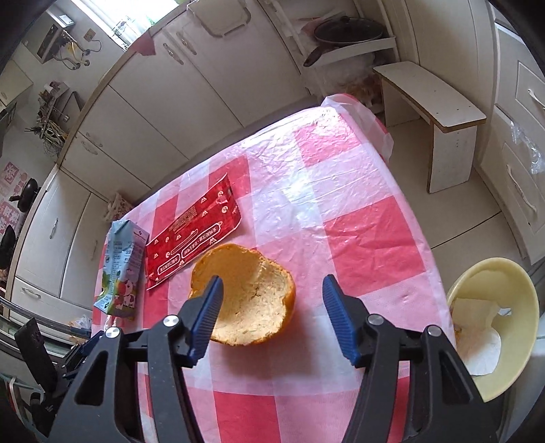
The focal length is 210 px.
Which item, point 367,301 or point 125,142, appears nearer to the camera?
point 367,301

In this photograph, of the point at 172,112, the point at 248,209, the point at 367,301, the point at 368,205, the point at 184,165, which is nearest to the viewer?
the point at 367,301

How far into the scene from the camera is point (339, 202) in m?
0.146

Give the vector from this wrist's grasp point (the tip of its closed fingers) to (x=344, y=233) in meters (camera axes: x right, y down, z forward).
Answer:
(0.047, -0.032, 0.005)

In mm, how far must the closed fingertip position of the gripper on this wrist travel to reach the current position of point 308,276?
24

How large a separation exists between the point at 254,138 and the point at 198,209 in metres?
0.104

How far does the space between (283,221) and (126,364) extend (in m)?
0.140

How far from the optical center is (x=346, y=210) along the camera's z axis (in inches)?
5.55

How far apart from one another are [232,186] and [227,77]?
0.800m

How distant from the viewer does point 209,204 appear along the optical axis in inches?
8.30

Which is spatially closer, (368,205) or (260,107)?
(368,205)

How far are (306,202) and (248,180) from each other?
0.232 feet

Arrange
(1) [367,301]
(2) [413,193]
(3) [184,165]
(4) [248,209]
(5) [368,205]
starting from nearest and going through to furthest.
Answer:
(1) [367,301], (5) [368,205], (4) [248,209], (2) [413,193], (3) [184,165]

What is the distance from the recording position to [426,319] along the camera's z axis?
0.085 m

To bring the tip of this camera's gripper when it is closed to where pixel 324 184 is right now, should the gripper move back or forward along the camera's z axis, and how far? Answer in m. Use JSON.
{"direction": "forward", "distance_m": 0.030}

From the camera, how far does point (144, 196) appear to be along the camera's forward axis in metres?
1.231

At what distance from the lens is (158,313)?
0.186 meters

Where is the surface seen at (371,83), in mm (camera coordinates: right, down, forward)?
(374, -546, 585)

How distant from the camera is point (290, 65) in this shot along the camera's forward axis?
696mm

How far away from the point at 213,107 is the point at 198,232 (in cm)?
87.4

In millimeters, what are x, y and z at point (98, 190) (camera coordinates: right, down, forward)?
(-1199, -260, 1055)

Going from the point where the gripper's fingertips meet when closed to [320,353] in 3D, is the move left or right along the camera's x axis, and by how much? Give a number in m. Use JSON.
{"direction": "right", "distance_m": 0.028}

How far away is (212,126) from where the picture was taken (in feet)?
3.029

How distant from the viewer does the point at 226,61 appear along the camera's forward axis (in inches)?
25.40

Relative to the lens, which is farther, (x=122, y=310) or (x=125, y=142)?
(x=125, y=142)

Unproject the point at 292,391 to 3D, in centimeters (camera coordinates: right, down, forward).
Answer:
(1.3, 10.3, 10.2)

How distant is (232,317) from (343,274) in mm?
79
